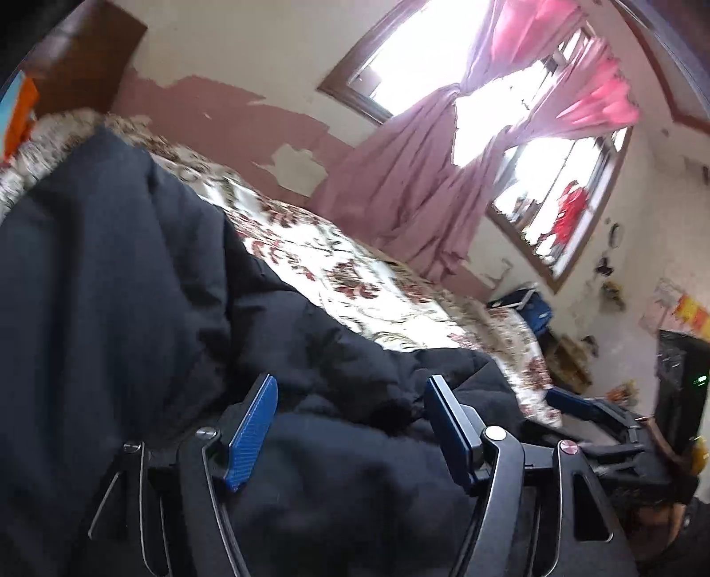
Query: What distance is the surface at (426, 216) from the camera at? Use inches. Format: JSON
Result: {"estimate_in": 40.3}
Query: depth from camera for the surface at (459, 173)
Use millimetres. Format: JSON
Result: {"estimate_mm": 984}
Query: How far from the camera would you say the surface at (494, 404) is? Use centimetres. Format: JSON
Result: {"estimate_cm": 28.0}
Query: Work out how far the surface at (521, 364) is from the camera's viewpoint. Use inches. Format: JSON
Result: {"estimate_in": 36.8}
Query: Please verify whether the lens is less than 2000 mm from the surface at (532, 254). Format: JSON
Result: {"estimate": true}
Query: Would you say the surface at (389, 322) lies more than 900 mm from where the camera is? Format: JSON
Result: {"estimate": false}
